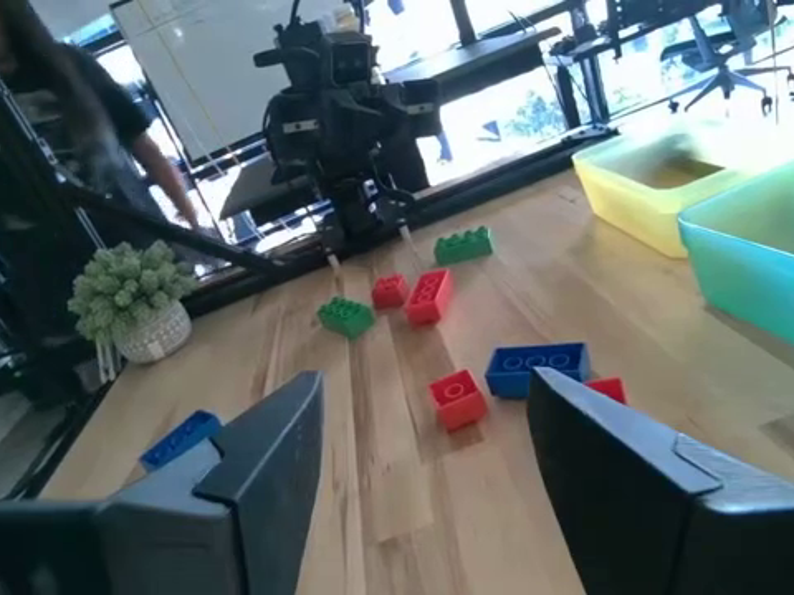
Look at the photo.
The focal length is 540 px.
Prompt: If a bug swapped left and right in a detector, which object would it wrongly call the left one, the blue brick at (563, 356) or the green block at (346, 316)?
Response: the blue brick

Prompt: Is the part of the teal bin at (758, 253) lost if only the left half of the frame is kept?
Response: yes

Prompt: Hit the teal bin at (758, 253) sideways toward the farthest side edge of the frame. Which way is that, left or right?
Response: left

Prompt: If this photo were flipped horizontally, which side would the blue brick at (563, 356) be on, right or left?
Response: left

